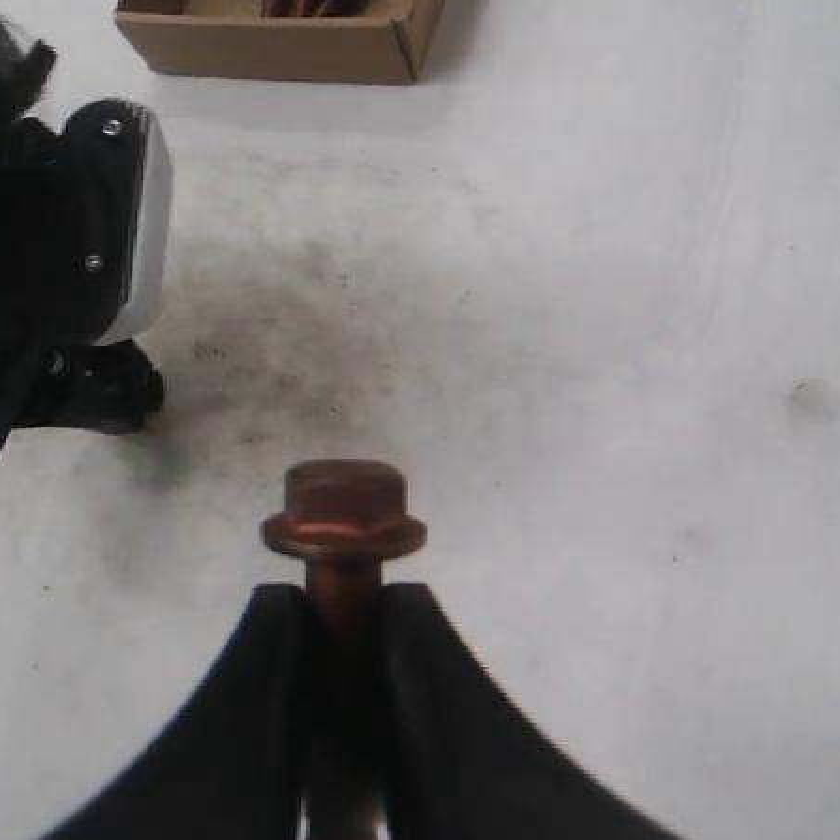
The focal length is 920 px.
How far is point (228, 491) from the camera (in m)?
0.382
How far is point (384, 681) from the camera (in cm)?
10.8
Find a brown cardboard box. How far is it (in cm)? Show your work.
Location: (194, 31)
Edges: (124, 34), (433, 34)
Size in pixels = 433 - 124 = 309 px
Actual size: about 15.5 cm
Depth = focal length * actual size / size in pixels = 920 * 15.5 / 309 = 46.1 cm
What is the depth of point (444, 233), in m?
0.400
